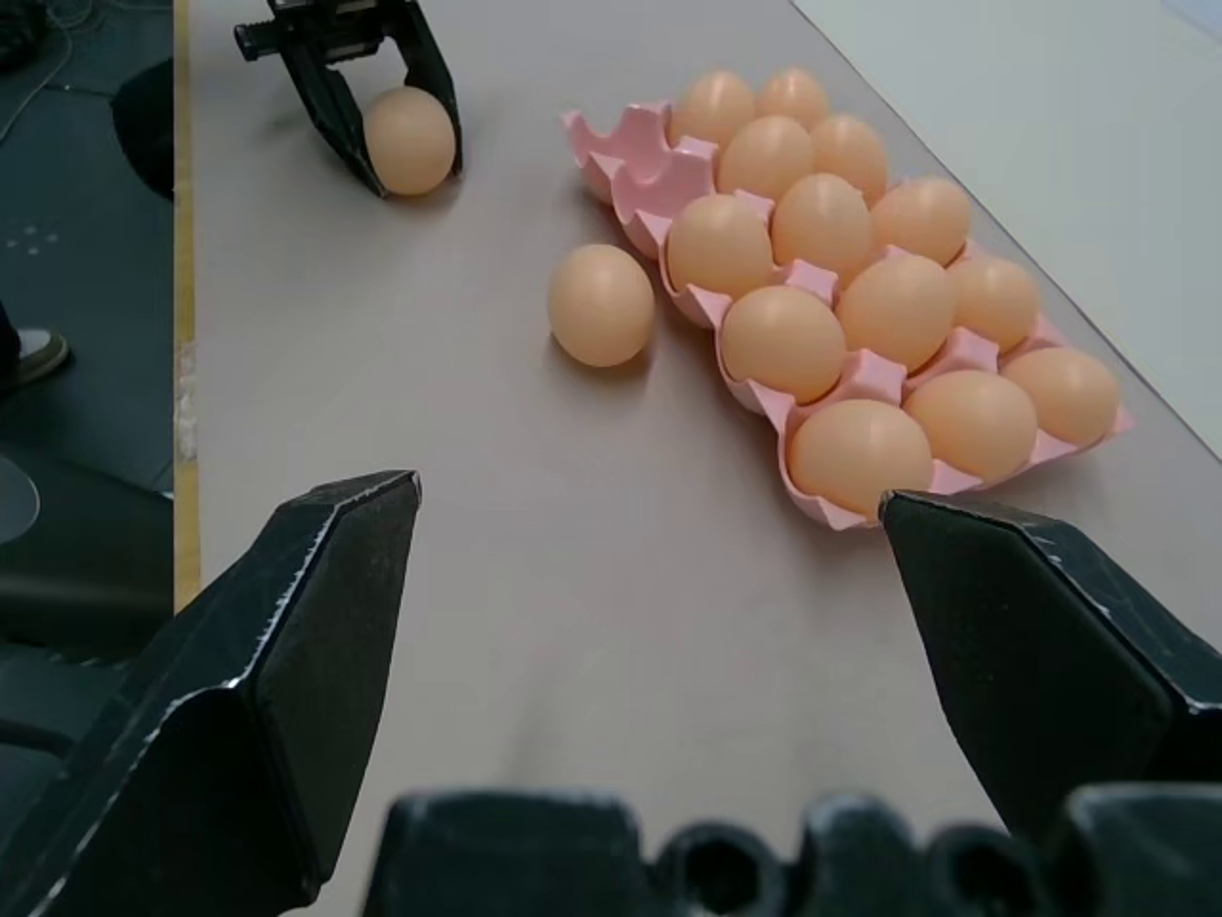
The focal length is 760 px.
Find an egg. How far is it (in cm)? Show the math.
Position in the image: (860, 449)
Edge pixels: (799, 430), (930, 481)
Apparent span = √((930 − 799)² + (481 − 430)²) = 141 px
Real span ≈ 4.1 cm
Distance from the camera = focal length × real span ÷ apparent span = 760 × 4.1 ÷ 141 = 22.1 cm
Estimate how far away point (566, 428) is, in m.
0.25
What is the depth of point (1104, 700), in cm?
6.2
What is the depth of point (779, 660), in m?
0.21
